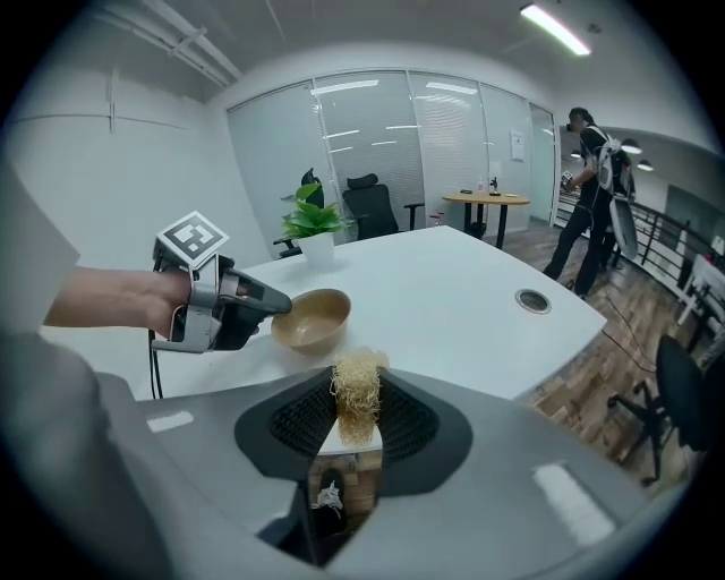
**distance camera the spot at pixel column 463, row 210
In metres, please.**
around 2.00 meters

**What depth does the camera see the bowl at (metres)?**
around 0.27 meters

